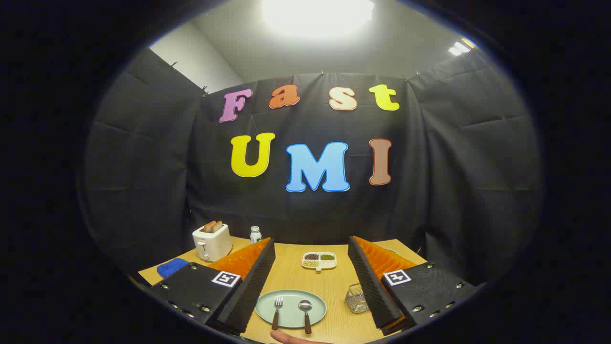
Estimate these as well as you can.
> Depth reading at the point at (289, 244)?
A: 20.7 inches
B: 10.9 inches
A
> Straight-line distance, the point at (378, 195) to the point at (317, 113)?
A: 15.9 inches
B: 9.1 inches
A
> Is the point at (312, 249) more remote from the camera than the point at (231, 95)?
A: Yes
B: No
B
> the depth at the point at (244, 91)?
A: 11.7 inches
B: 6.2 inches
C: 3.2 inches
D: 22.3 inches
D
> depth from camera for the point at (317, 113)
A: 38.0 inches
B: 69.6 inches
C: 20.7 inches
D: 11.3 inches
C
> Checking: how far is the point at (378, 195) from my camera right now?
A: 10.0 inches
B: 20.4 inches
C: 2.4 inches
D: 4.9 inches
B
